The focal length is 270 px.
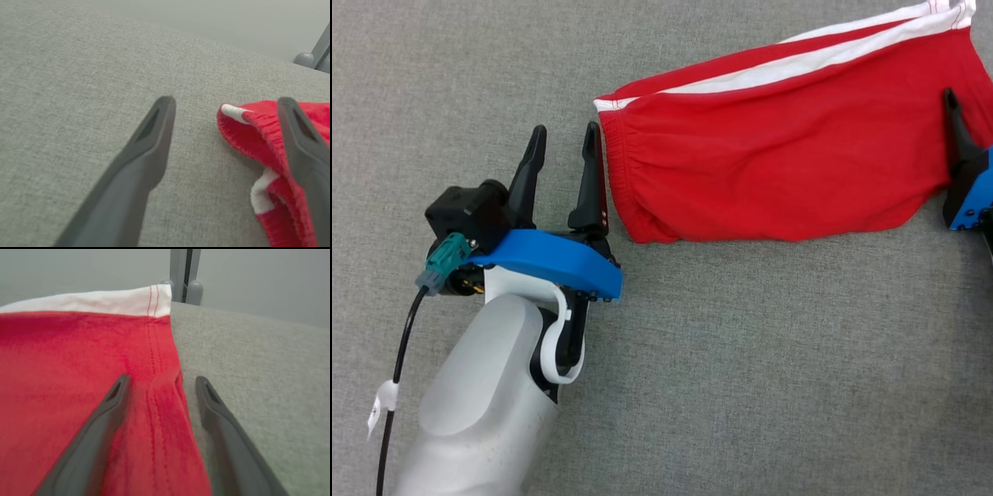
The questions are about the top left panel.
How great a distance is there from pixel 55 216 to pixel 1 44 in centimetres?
14.1

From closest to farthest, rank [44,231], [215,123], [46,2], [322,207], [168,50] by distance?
[322,207], [44,231], [215,123], [168,50], [46,2]

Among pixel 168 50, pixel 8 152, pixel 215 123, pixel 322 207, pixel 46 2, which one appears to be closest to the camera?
pixel 322 207

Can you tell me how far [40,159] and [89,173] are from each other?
2.5 centimetres

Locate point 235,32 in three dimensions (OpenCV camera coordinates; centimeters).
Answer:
(14.3, -19.1, 54.5)

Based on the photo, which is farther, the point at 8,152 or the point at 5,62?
the point at 5,62

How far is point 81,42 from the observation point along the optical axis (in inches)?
9.27

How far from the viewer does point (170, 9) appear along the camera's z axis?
548 mm

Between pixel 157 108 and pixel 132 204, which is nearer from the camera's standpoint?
pixel 132 204

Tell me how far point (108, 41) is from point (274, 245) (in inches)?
7.80

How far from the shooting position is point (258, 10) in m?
0.497

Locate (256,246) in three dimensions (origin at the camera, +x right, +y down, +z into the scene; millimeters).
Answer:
(45, 61, 136)

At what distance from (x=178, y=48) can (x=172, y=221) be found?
0.534 ft

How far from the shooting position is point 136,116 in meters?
0.184

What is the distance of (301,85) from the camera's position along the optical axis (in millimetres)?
242

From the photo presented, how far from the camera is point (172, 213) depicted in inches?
5.69

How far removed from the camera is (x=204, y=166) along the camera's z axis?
0.539 feet

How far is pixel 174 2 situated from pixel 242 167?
457 millimetres

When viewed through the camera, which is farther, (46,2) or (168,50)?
(46,2)

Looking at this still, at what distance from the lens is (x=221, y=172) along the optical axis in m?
0.162

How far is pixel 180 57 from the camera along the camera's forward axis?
24.4cm

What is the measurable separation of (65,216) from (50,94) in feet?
0.267

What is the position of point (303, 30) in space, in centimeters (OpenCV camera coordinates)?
(28.1, -18.9, 50.0)
